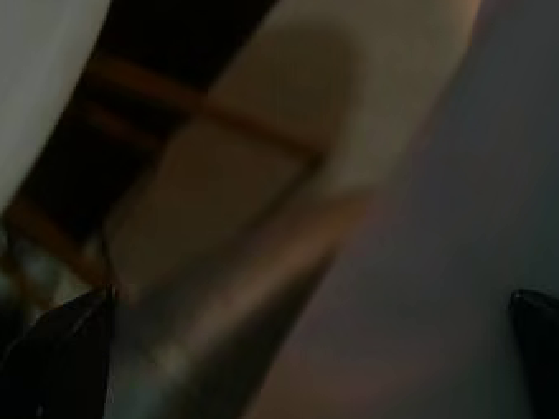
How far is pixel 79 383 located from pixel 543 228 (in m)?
0.078

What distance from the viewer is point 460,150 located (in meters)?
0.121

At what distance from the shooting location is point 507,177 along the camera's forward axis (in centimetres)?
11.3

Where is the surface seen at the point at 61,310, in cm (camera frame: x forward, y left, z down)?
(10.6, 3.5, 1.6)

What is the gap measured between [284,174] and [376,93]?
15.9cm

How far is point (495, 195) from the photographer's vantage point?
0.373 ft

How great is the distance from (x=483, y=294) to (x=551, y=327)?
16 mm

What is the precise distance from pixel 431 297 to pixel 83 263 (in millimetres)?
637

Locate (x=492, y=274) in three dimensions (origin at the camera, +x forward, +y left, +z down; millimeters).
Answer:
(113, -36, 11)

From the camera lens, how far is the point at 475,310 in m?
0.113

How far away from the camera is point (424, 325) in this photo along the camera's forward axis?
113 millimetres

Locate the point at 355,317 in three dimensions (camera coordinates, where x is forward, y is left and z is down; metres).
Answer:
(0.115, -0.013, 0.019)

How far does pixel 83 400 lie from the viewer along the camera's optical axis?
0.097 meters

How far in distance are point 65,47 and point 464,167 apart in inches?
20.02

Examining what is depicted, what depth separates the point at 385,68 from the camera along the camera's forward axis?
87.6 cm

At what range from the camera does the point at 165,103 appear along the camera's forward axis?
76.0 cm

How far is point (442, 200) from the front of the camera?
0.117 metres

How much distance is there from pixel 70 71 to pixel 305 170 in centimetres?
36.3
